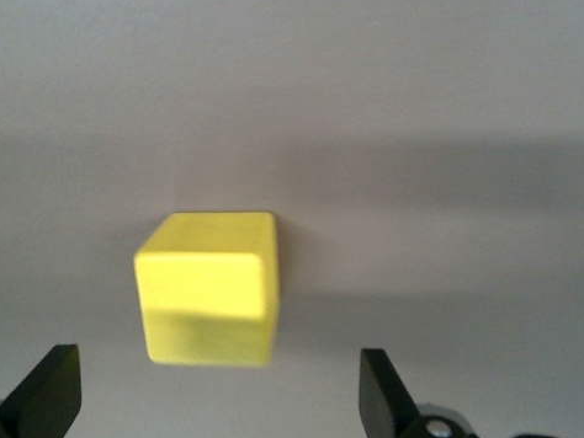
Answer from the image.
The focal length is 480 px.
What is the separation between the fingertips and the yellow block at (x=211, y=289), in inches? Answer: about 1.0 in
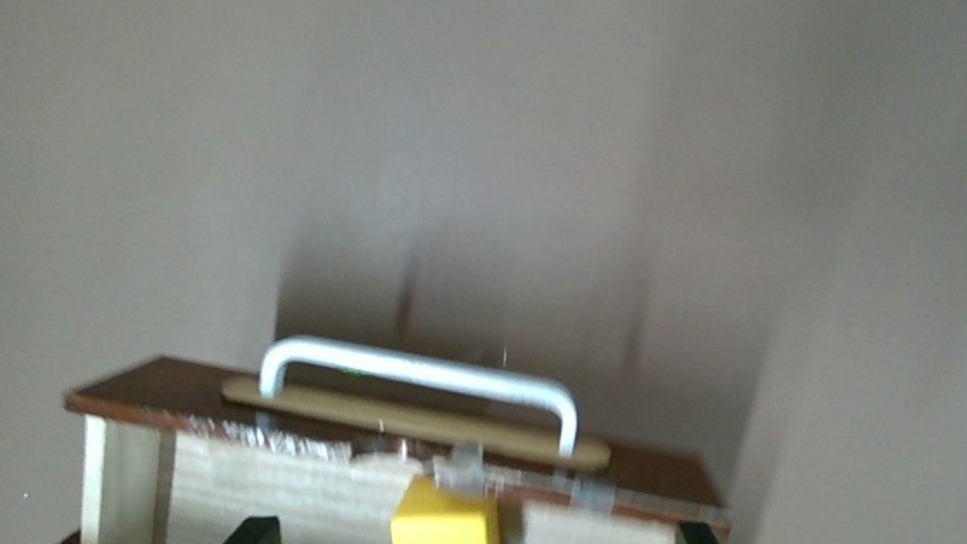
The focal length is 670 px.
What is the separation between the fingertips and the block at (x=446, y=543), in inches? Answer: about 7.6 in
